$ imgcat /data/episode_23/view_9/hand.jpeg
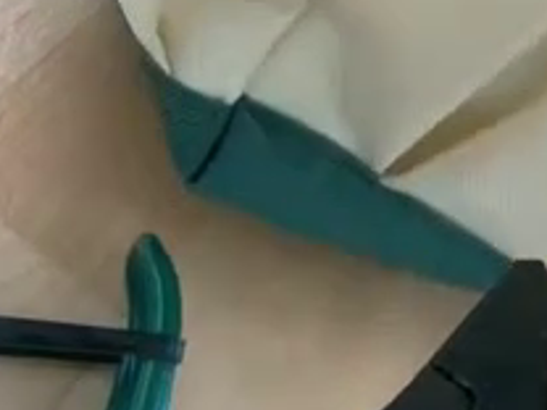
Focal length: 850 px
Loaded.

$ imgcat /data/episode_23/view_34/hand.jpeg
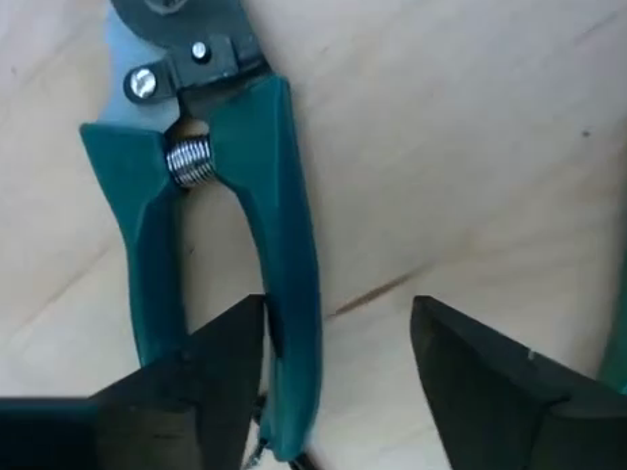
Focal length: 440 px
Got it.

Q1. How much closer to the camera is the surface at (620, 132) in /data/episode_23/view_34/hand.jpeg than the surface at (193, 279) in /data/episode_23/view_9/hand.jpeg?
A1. 9.1 cm

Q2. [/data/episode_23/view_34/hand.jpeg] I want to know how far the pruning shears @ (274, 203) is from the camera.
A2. 9.8 cm

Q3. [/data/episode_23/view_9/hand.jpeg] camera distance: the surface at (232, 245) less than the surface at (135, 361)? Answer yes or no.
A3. No

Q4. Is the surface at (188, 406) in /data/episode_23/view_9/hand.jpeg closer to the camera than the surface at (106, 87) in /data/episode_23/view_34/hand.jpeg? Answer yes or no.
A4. No

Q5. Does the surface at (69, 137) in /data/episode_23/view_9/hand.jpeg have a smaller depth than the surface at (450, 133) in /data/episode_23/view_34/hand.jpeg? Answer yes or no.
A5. No

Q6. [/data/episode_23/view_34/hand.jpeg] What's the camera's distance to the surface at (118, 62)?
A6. 9.8 cm

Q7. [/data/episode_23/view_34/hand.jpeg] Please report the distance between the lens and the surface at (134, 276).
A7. 10.5 cm

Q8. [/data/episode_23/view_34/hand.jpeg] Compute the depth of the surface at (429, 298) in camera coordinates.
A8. 10.5 cm

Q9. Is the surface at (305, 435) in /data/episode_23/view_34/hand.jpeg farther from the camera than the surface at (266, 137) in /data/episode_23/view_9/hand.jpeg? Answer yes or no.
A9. No

